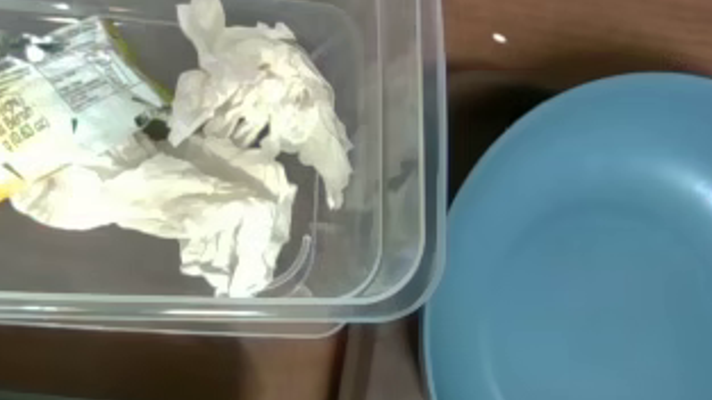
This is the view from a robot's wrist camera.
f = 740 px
Operator: Estimate the distance that separates the spot at (537, 157) and the spot at (174, 32). Report lengths in centimeters.
Robot: around 15.6 cm
Operator: What's the distance from my viewpoint to the spot at (456, 351) in centimeters?
Robot: around 30.2 cm
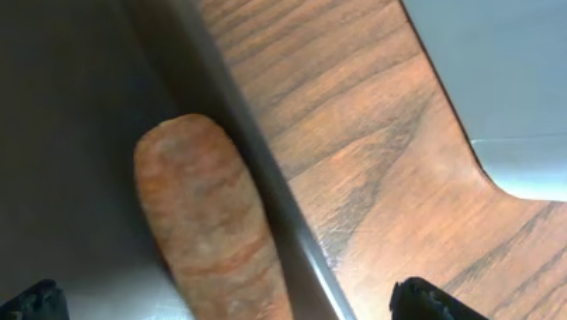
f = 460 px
Operator: Estimate the distance that separates the spot at (307, 160) and the spot at (0, 24). Report lengths in centimeters.
Robot: around 9.3 cm
Operator: What's the distance from my viewpoint to the spot at (0, 24) in centimeters?
Robot: around 10.4 cm
